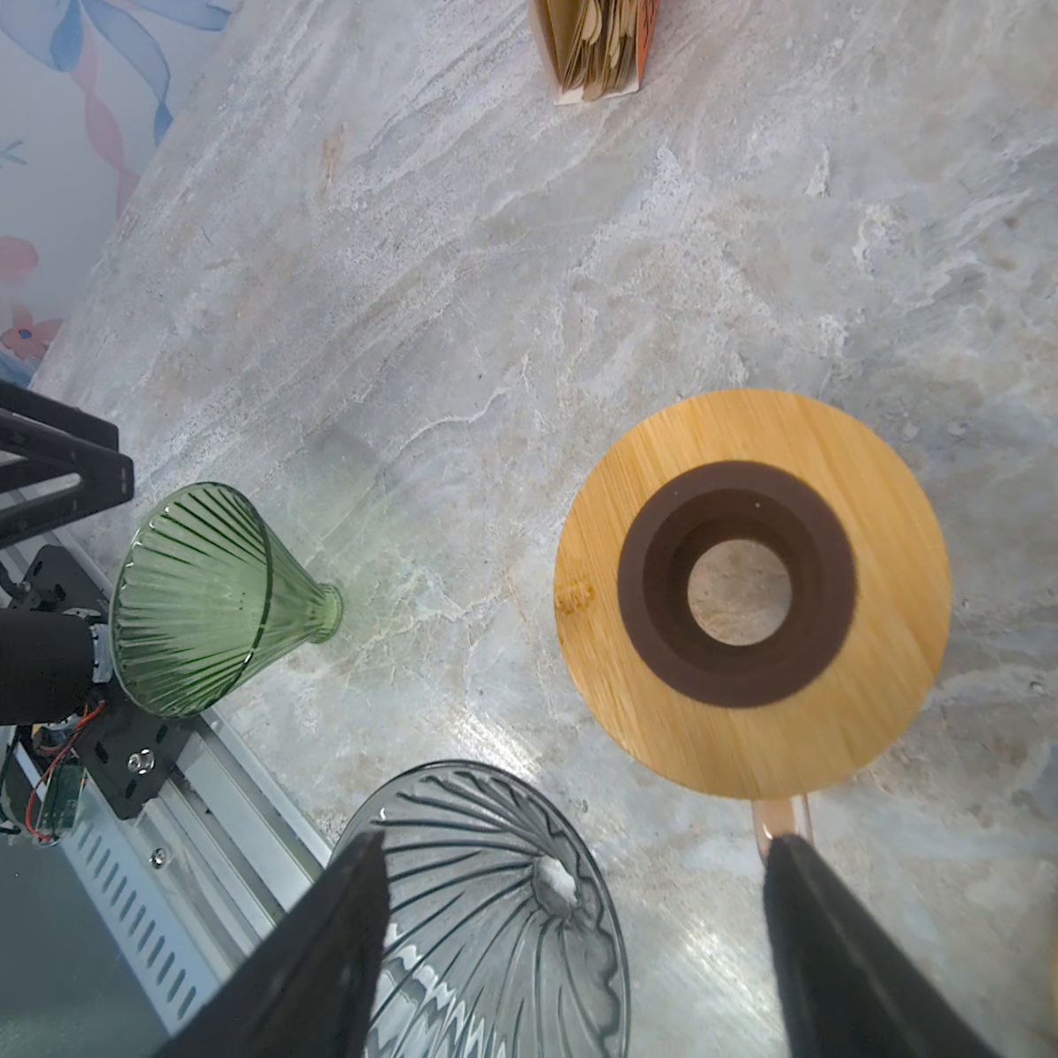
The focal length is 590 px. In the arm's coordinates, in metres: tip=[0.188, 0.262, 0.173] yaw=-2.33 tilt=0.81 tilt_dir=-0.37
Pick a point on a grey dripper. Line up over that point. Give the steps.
Grey dripper: pixel (490, 915)
Where the gripper would land: (717, 765)
Gap right in the picture ≈ -0.103 m
Gap up in the picture ≈ -0.062 m
Picture right, in the arm's axes = (cos(yaw), sin(yaw)) = (cos(-2.33), sin(-2.33)) = (-0.688, -0.725)
Picture up, in the arm's axes = (-sin(yaw), cos(yaw)) = (0.725, -0.688)
Move = gap right * picture right + gap up * picture up = -0.103 * (-0.688, -0.725) + (-0.062) * (0.725, -0.688) = (0.026, 0.117) m
New position = tip + move = (0.188, 0.262) + (0.026, 0.117) = (0.214, 0.379) m
Length of the move = sqrt(0.026^2 + 0.117^2) = 0.120 m
Lined up before moving (within 0.02 m)? 0.120 >= 0.02, so no
